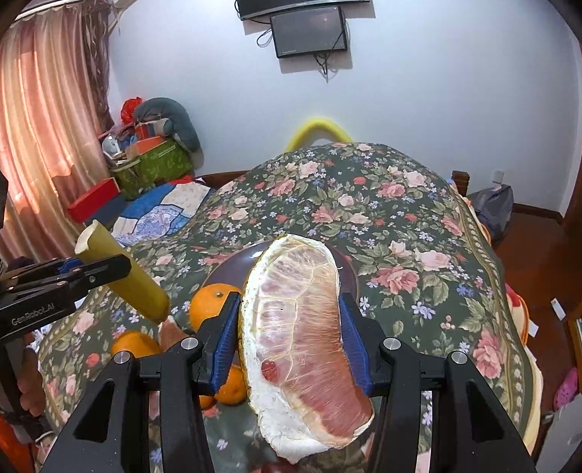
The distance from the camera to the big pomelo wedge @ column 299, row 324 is 9.2 cm.
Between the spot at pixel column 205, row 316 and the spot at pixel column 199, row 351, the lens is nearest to the spot at pixel column 199, row 351.
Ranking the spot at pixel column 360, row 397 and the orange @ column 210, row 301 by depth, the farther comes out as the orange @ column 210, row 301.
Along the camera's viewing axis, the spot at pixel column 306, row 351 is 8.5 cm out.
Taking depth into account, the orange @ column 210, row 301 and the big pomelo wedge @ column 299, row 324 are 15.0 cm apart.
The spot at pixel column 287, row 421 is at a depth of 7.0 cm.
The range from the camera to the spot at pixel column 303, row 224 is 45.0 cm.
